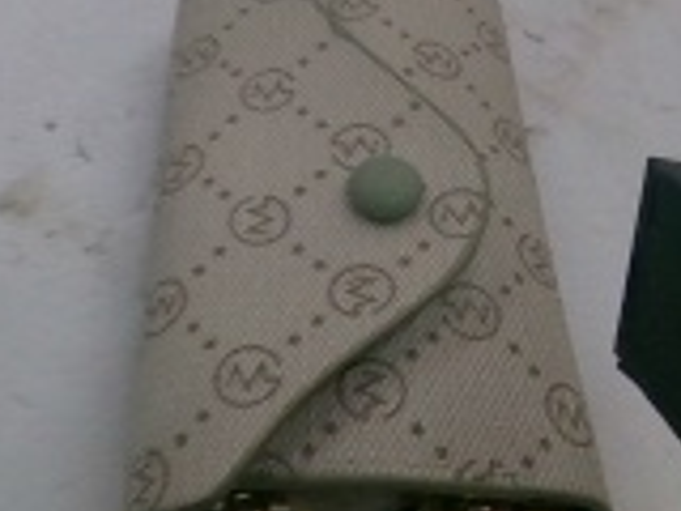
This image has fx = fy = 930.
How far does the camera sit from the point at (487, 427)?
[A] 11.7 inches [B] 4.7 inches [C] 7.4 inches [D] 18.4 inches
B
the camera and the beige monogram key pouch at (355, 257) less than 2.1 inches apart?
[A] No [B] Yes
A
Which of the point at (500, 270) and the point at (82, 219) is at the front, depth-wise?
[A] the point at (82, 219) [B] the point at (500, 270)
B
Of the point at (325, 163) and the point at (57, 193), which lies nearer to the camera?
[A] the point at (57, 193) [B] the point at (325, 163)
B
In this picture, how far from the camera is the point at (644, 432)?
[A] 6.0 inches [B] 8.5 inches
A
